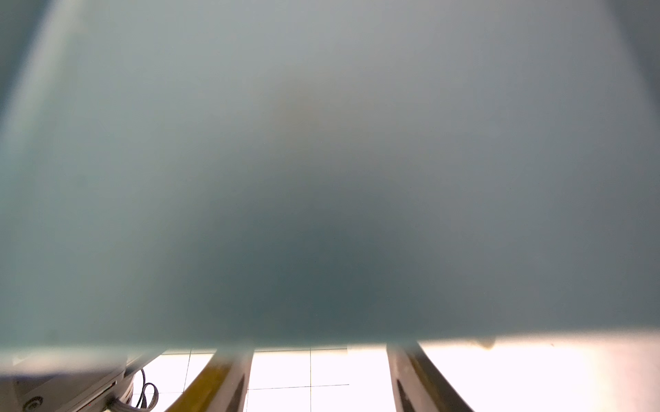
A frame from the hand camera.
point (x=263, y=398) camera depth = 62 cm
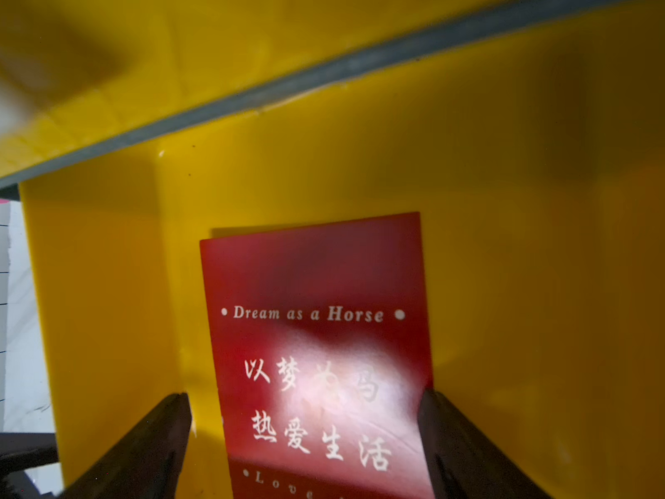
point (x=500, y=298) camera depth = 9 cm
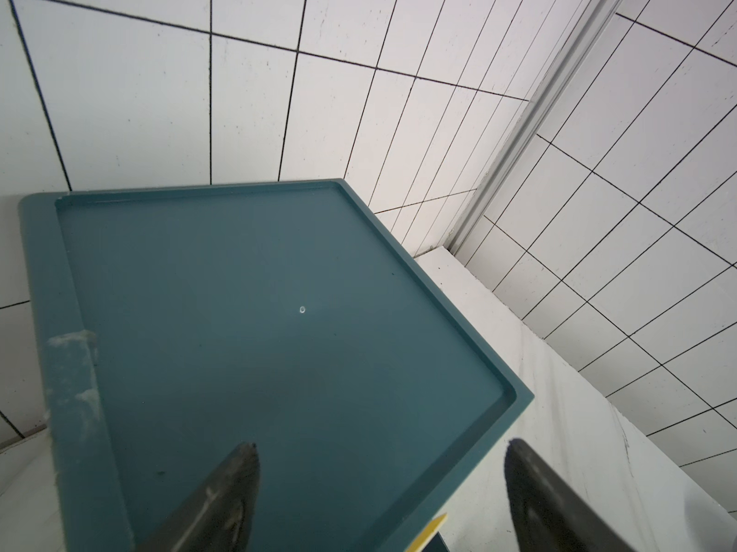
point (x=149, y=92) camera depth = 18 cm
